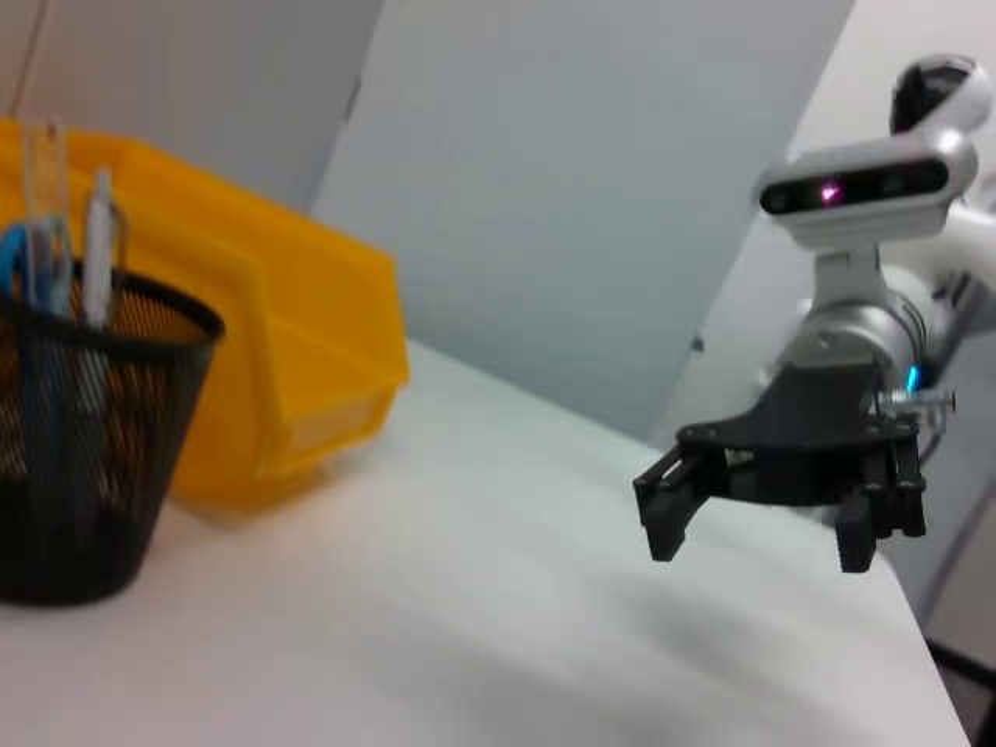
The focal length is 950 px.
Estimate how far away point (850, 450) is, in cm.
37.1
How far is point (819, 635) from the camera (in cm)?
57.4
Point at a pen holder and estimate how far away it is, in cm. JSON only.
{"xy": [98, 403], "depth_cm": 31.1}
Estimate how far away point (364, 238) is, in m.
0.912
